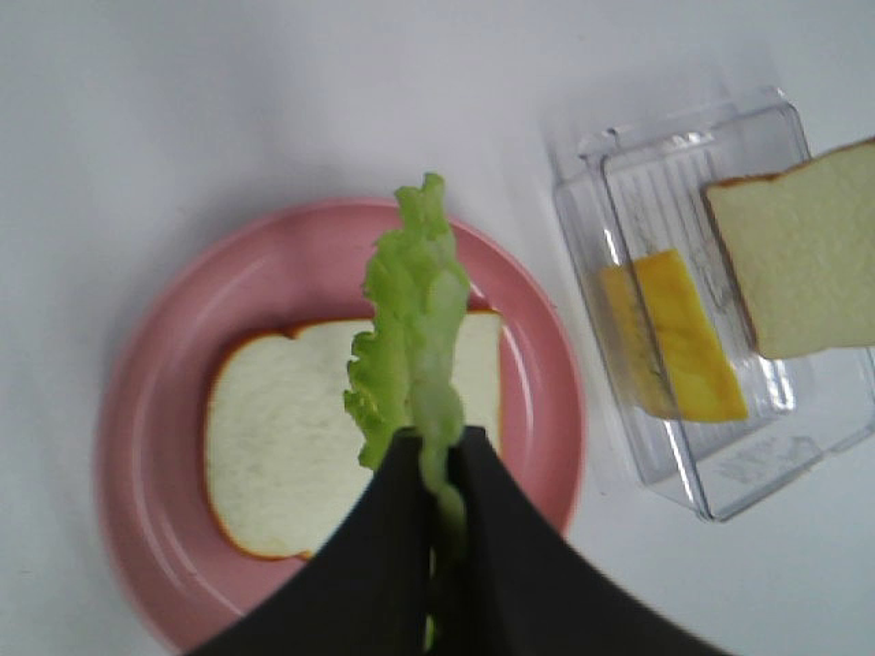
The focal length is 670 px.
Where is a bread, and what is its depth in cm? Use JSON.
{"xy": [797, 228], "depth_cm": 35.4}
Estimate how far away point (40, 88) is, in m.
0.28
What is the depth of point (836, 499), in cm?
42.1
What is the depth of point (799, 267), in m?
0.36
